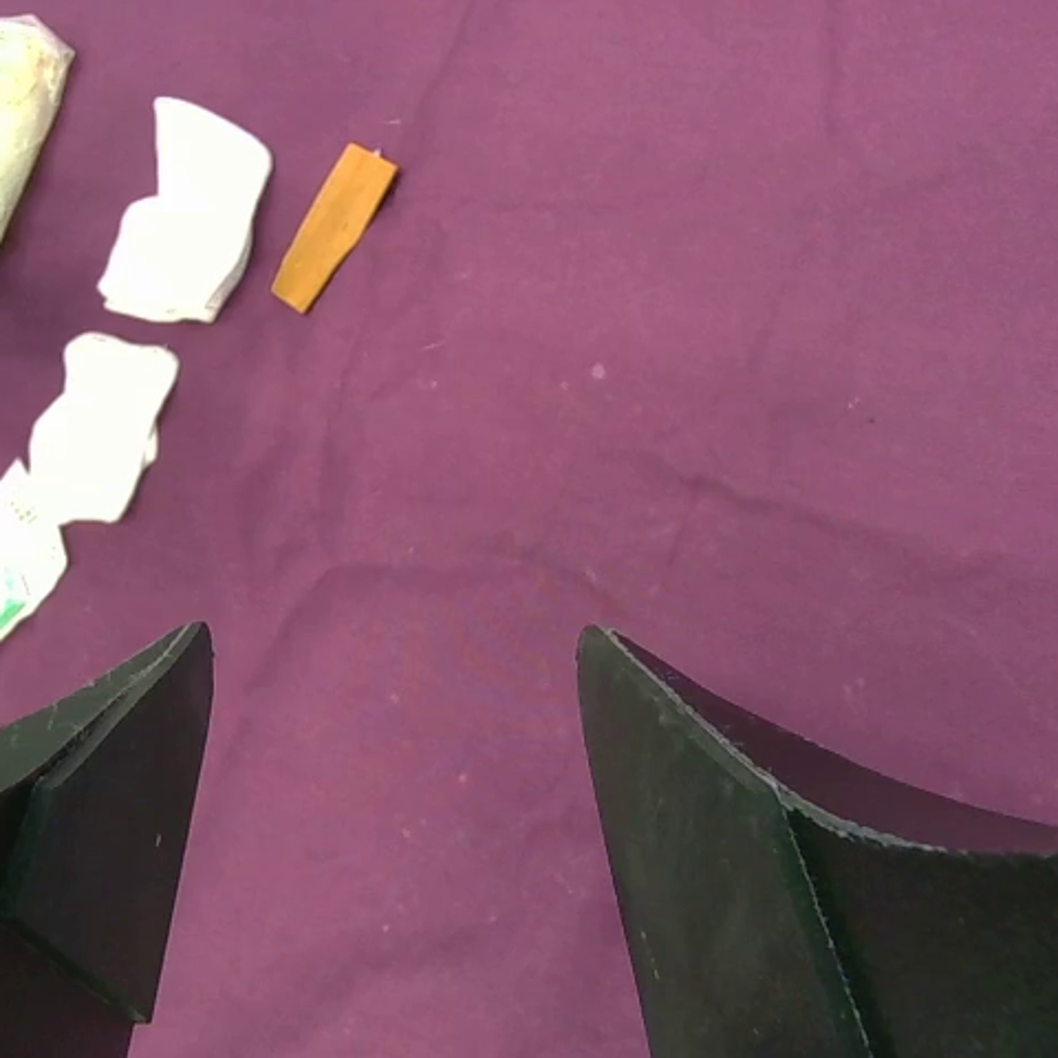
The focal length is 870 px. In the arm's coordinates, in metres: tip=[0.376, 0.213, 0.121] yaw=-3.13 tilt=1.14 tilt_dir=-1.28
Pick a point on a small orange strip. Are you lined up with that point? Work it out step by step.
Small orange strip: at (347, 203)
Going straight down, the gripper lands at: (587, 668)
Error right in the picture ≈ -0.072 m
Error up in the picture ≈ 0.155 m
Picture right, in the arm's axes = (cos(yaw), sin(yaw)) = (cos(-3.13), sin(-3.13)) = (-1.000, -0.012)
Picture up, in the arm's axes = (-sin(yaw), cos(yaw)) = (0.012, -1.000)
Move = error right × picture right + error up × picture up = -0.072 × (-1.000, -0.012) + 0.155 × (0.012, -1.000) = (0.074, -0.154) m
Goal = tip + move = (0.376, 0.213) + (0.074, -0.154) = (0.450, 0.059) m
Distance to move = √(0.074² + (-0.154)²) = 0.171 m
Lined up (within 0.02 m)? 0.171 ≥ 0.02, so no
